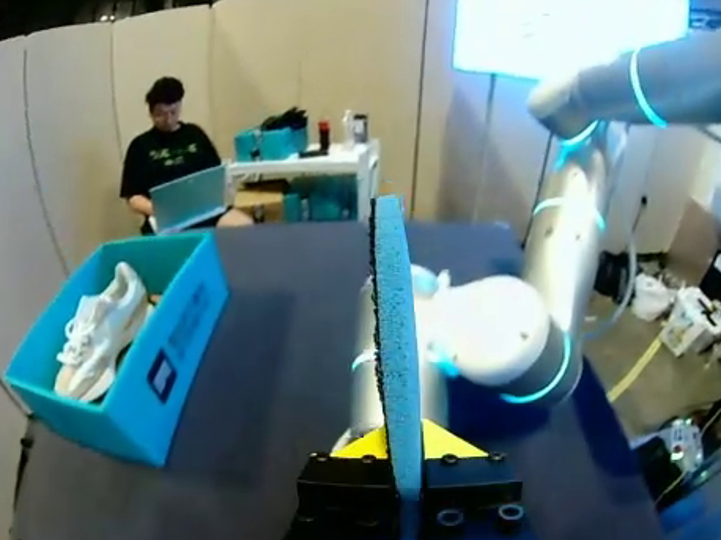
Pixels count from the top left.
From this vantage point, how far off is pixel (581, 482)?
Approximately 282 mm.
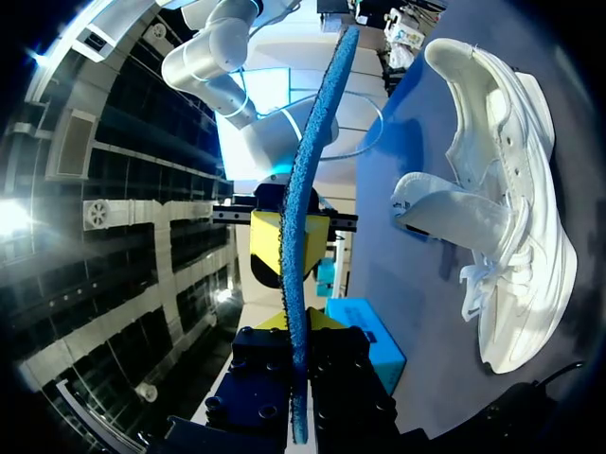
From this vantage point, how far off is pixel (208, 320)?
Approximately 4896 mm.
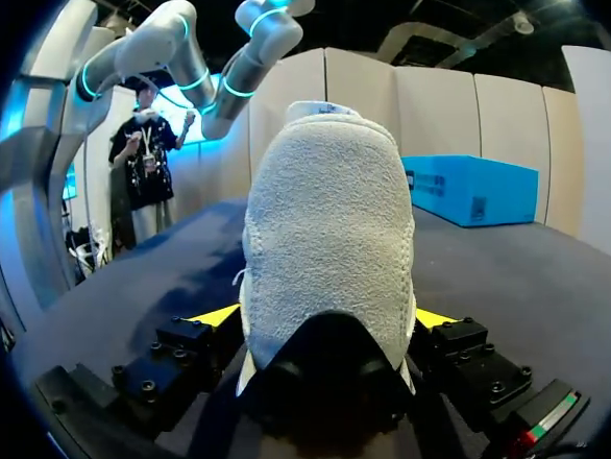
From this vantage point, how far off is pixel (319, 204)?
Approximately 67 mm.
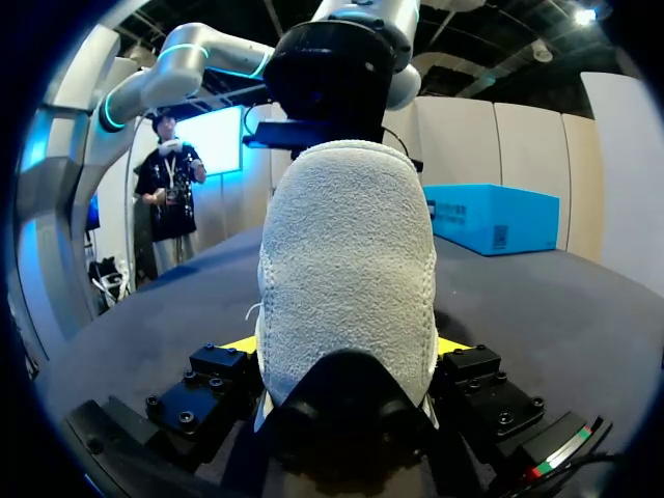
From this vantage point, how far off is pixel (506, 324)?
Approximately 159 mm.
